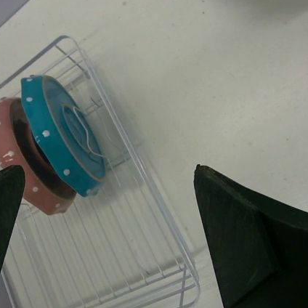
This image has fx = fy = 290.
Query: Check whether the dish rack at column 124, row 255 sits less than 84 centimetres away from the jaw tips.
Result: yes
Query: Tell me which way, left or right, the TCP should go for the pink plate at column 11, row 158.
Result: left
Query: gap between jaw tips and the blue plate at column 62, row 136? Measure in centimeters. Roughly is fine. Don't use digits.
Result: nineteen centimetres
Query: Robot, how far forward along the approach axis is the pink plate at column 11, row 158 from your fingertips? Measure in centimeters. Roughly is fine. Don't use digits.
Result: eleven centimetres
